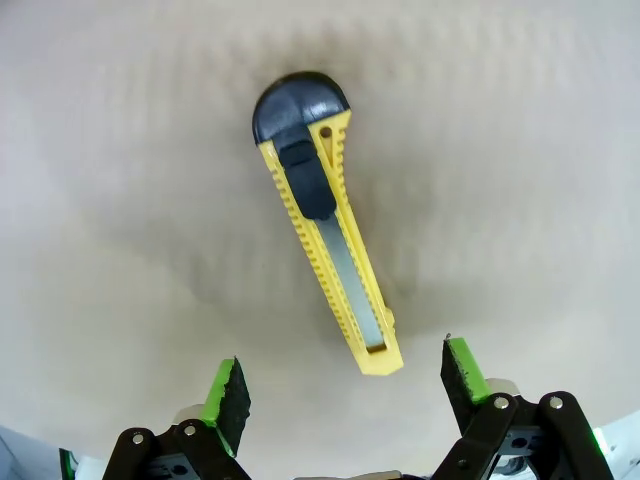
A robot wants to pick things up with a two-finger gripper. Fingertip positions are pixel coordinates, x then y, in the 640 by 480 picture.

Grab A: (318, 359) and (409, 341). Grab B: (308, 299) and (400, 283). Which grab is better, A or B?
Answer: B

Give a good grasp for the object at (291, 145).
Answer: [[283, 260], [391, 236]]

